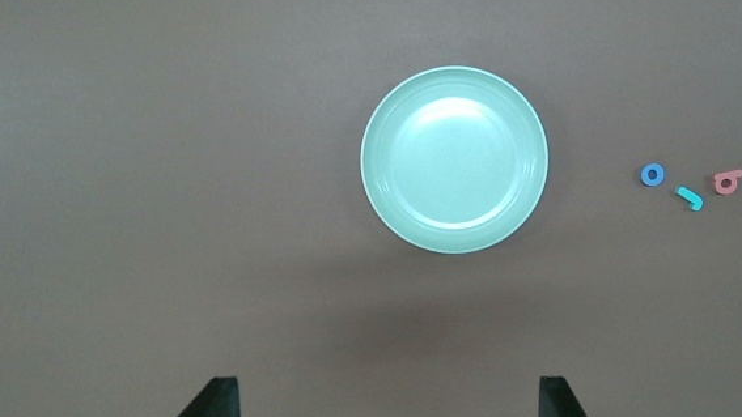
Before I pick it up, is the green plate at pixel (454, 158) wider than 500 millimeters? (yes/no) No.
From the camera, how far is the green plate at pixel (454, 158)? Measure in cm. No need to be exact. Approx. 56 centimeters.
